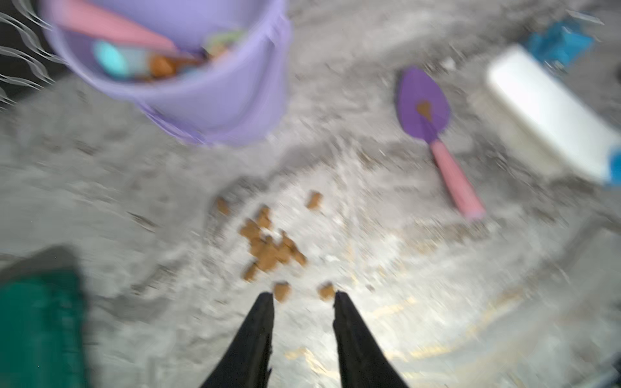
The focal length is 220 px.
How far are the tips of the gripper jaws from the smooth pink-handled trowel near 423,109? In centimetres, please. Number only. Answer: 33.0
The pink handle near 471,208 within 60 cm of the fingers' ends? Answer: yes
